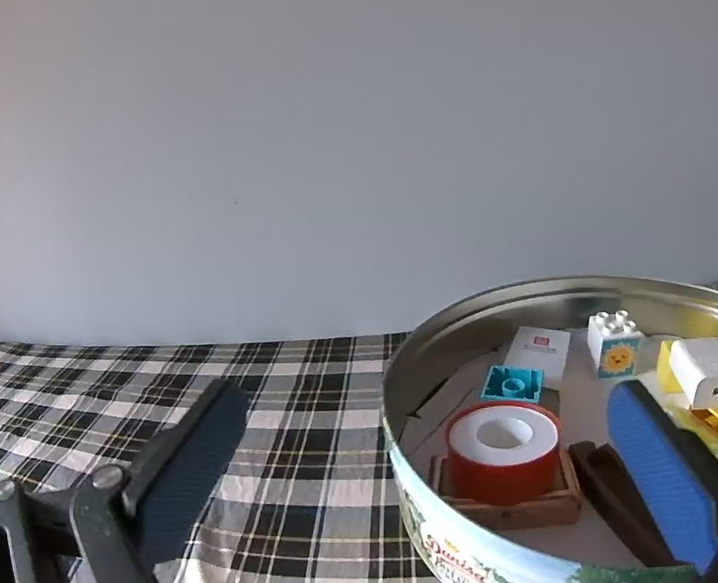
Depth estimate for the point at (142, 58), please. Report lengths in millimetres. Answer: It's roughly 330 mm from the lens.
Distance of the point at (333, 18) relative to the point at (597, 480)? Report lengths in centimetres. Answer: I'd say 37.2 cm.
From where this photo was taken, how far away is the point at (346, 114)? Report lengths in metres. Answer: Its depth is about 0.340 m.
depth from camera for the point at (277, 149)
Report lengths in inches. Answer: Its depth is about 13.9 in.
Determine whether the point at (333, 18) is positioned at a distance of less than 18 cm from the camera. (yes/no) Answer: no
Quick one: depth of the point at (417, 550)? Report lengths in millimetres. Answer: It's about 180 mm away.
